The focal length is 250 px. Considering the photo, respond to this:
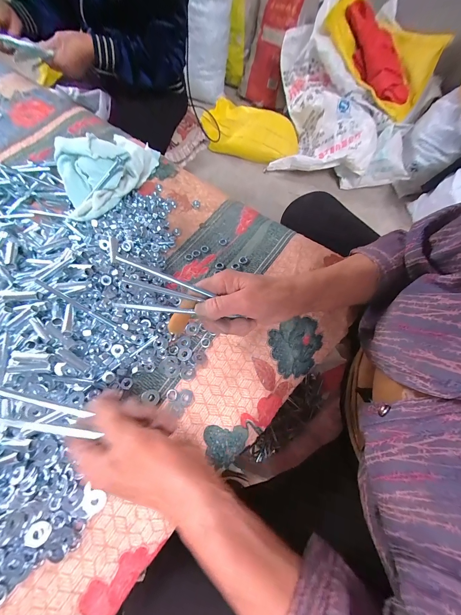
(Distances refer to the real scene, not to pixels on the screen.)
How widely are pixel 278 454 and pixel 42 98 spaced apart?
0.919 metres

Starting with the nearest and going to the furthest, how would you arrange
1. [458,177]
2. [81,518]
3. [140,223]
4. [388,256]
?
[81,518], [388,256], [140,223], [458,177]

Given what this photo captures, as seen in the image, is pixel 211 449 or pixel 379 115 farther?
pixel 379 115

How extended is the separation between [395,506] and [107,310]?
0.368 metres

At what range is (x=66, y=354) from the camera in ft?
0.929

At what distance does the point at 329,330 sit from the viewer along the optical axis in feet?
1.199

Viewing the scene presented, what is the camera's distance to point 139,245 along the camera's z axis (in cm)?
37.3

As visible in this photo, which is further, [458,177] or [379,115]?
[379,115]

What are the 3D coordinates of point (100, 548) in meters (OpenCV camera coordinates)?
(-0.122, 0.226, 0.231)

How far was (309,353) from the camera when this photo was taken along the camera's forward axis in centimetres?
35.6

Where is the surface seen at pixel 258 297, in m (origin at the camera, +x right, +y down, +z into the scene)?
(0.029, -0.010, 0.251)

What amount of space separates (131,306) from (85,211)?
0.177 metres

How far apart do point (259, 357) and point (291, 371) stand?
6.0 centimetres

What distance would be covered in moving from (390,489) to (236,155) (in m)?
1.549

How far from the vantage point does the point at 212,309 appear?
10.16 inches

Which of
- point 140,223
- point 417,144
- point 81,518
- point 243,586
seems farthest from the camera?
point 417,144

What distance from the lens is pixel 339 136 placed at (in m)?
1.340

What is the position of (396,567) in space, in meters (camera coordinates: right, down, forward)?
(0.162, 0.253, 0.240)

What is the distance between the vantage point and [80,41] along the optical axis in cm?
57.3

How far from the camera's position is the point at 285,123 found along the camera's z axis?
1.257m

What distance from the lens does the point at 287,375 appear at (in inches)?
13.37

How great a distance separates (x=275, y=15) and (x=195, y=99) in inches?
22.18

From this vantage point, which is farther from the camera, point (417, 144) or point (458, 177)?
point (417, 144)
